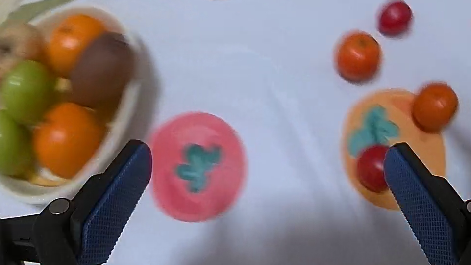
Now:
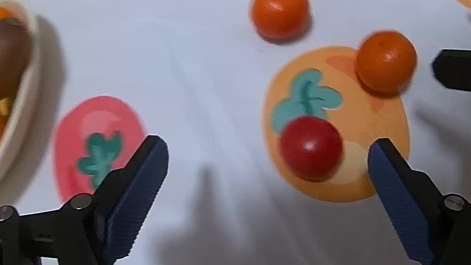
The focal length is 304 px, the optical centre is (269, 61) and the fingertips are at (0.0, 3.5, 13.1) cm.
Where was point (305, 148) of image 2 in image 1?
[375, 168]
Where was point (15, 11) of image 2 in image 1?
[111, 24]
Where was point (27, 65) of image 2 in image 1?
[129, 79]
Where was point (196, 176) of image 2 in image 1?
[286, 186]
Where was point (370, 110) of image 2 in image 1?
[419, 141]
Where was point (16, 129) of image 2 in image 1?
[119, 137]
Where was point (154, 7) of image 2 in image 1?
[246, 38]
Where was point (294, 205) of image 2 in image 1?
[365, 213]
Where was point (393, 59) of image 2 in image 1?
[443, 106]
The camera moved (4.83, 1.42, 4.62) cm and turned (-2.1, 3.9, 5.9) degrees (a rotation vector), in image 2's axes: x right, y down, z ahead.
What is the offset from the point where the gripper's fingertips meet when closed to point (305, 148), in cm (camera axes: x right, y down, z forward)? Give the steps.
In image 1: (375, 168)
Lens distortion: too large to triangulate
Depth by eye ≈ 14.1 cm
Right of the camera ≈ 1.7 cm
Down from the camera ≈ 4.2 cm
From the fingertips = (right, down, depth) − fingertips = (1.7, 4.2, 14.1) − (0.0, 3.5, 13.1) = (1.7, 0.7, 1.0) cm
If I closed now, would that point be between the fingertips? maybe
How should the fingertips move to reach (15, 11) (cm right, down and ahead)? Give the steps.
In image 1: (111, 24)
Lens distortion: too large to triangulate
Depth by eye ≈ 19.6 cm
Right of the camera ≈ -22.6 cm
Down from the camera ≈ -4.4 cm
From the fingertips = (right, down, depth) − fingertips = (-22.6, -4.4, 19.6) − (0.0, 3.5, 13.1) = (-22.6, -7.9, 6.5) cm
If I closed now, would that point be between the fingertips? no
